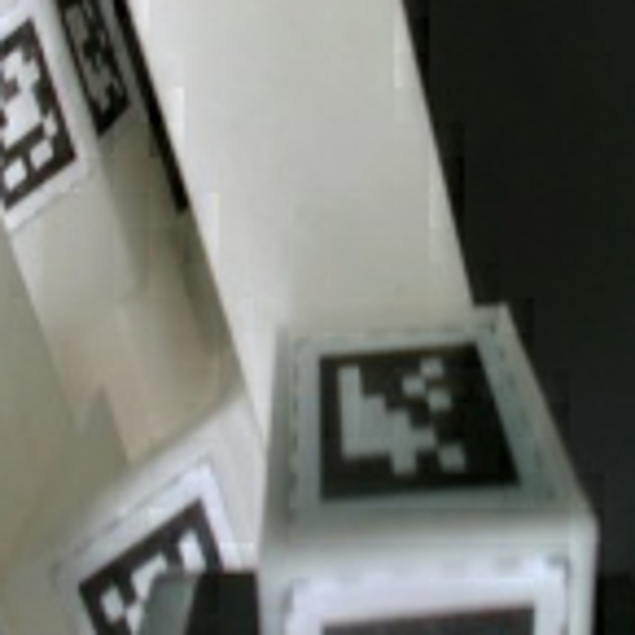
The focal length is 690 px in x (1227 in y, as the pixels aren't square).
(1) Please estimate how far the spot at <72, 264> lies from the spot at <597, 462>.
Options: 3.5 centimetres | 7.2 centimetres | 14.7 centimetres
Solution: 14.7 centimetres
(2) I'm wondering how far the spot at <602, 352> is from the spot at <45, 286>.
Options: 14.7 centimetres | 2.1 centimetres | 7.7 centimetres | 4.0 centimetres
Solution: 14.7 centimetres
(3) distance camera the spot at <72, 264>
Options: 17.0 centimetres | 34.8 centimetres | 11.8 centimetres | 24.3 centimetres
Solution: 17.0 centimetres
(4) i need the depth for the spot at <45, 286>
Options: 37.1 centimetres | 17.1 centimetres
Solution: 17.1 centimetres
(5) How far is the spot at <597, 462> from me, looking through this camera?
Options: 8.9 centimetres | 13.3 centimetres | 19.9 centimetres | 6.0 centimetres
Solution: 19.9 centimetres
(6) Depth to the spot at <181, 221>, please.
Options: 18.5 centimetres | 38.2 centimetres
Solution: 18.5 centimetres
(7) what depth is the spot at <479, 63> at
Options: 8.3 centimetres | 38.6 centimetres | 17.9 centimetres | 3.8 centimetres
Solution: 17.9 centimetres
